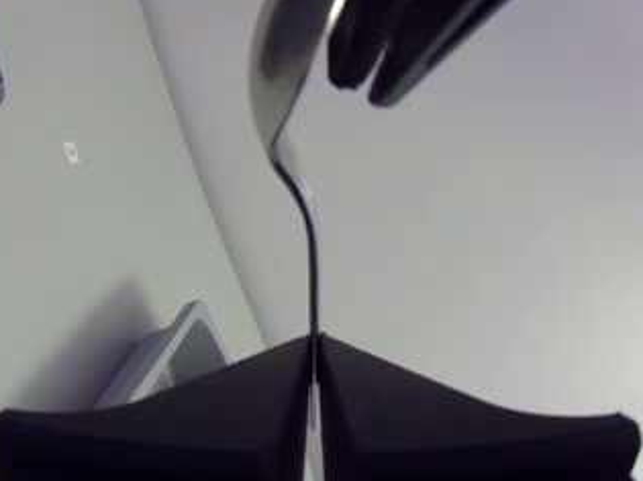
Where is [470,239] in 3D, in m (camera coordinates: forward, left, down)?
(0.622, -0.206, -0.001)

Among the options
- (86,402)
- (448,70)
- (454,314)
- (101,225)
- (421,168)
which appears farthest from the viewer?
(454,314)

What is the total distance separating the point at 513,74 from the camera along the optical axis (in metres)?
0.545

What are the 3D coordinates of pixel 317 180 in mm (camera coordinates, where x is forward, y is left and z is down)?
(611, 5, -80)

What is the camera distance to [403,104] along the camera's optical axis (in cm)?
57.1

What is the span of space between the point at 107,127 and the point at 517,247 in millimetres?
544

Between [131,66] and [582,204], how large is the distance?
62.4cm

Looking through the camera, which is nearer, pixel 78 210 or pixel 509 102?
pixel 78 210

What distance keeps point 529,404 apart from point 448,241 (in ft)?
1.134

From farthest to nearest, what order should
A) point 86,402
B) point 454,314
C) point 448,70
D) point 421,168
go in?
point 454,314 → point 421,168 → point 448,70 → point 86,402

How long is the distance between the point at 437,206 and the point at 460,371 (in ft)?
0.898

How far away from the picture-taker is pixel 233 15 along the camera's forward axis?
54.7 centimetres

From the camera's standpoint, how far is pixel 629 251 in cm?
60.8

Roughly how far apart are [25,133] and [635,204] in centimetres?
75.1

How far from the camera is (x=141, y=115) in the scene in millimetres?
478

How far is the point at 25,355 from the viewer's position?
229 mm

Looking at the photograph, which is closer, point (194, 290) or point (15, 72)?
point (15, 72)

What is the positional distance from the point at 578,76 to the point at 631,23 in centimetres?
12.9

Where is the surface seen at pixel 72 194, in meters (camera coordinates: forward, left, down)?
(0.321, 0.192, -0.034)

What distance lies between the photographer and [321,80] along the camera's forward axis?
569mm

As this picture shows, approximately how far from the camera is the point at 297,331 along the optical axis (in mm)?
684

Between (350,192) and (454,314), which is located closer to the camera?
(350,192)

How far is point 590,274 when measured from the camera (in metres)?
0.625
